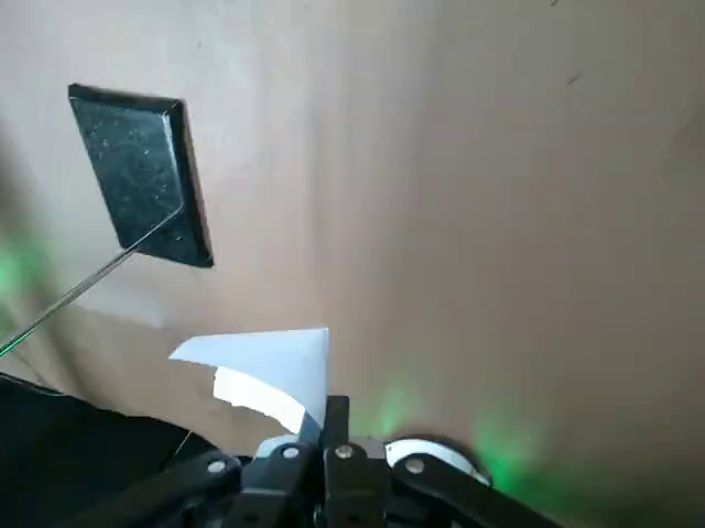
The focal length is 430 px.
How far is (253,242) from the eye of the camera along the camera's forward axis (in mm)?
503

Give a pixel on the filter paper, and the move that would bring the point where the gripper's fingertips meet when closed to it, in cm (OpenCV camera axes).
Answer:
[269,366], offset (-2.0, -2.0, -1.2)

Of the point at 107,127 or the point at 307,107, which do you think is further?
the point at 107,127

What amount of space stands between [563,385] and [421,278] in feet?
0.696

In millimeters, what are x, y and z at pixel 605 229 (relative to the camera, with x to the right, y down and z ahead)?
(220, -32, 371)

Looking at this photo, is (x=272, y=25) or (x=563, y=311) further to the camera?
(x=563, y=311)

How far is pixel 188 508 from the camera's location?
93 millimetres

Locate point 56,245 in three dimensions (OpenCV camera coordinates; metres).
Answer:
(-0.439, -0.030, 0.625)

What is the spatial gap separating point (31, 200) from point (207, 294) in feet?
0.900

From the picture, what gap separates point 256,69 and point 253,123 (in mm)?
50

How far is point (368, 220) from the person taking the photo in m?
0.438

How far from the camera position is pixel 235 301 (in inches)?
22.70

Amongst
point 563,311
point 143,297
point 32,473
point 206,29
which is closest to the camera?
point 206,29

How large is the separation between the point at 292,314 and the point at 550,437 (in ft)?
1.216

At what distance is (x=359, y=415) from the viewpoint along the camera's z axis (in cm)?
64.4

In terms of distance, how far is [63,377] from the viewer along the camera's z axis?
0.890 metres

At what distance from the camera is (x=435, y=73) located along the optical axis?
33.9 centimetres

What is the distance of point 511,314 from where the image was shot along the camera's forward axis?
45.3 centimetres
